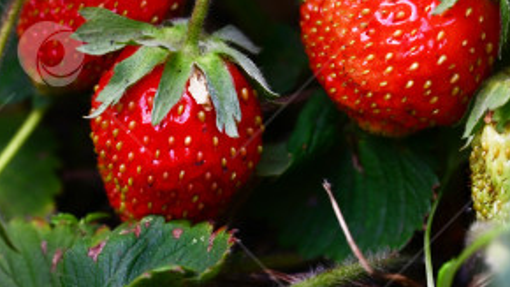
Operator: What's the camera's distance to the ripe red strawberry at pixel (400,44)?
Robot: 0.318 m
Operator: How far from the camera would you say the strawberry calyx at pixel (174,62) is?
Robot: 0.319 m
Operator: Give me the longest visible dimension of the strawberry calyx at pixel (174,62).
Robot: 0.034 m
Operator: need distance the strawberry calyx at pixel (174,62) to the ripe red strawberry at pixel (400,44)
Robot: 0.038 m
